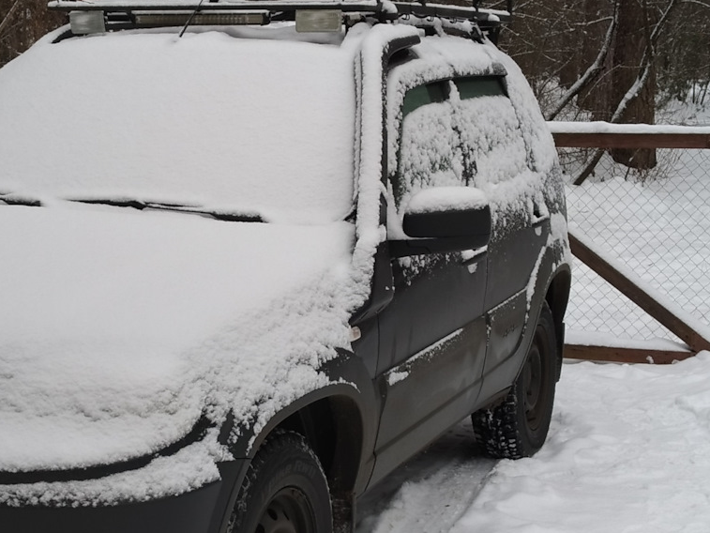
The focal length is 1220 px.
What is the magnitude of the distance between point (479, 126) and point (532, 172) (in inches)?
27.2

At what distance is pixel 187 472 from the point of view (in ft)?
9.20

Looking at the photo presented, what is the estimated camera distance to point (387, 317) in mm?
3856

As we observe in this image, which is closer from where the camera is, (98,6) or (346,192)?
(346,192)

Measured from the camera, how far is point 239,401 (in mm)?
2993

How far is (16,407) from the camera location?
279 centimetres

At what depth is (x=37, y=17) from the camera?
14.8 meters

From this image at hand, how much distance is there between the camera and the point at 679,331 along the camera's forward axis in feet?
25.3

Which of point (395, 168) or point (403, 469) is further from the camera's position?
point (403, 469)

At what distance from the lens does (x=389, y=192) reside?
393cm

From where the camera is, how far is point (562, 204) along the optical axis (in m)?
6.06

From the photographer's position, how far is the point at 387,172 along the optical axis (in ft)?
13.0

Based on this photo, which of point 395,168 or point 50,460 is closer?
point 50,460

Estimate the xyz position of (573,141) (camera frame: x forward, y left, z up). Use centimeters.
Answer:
(768, -134, 77)

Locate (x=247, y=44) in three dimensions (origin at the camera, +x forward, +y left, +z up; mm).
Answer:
(4300, 382, 778)

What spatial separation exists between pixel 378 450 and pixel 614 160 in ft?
47.5

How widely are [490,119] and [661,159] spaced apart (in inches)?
529

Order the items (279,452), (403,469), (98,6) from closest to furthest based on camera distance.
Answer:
(279,452) < (98,6) < (403,469)

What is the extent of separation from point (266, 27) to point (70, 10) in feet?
2.58

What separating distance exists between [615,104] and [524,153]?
1232 cm

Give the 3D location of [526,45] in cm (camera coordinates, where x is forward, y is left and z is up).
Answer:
(1713, -234, 303)

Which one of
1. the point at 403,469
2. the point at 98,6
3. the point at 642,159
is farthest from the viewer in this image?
the point at 642,159

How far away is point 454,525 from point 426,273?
1.18 meters
